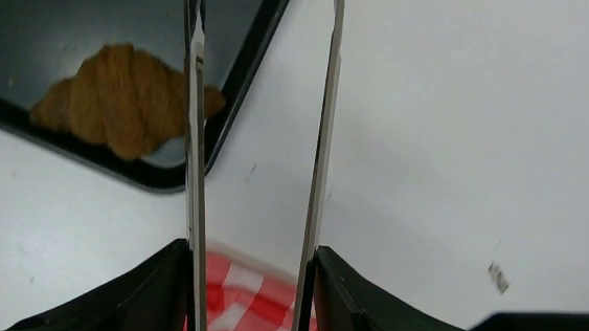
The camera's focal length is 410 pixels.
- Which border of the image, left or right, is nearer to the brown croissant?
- left
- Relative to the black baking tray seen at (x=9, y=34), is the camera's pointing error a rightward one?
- yes
